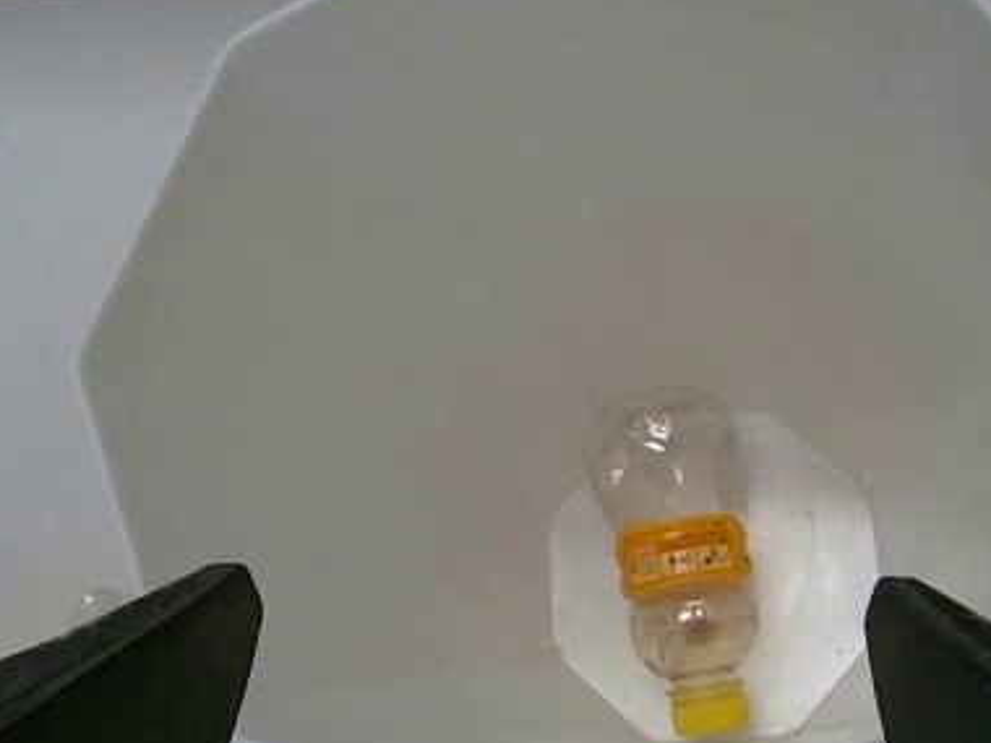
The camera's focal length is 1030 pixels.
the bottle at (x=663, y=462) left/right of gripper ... Right.
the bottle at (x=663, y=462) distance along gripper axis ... 24.0cm.
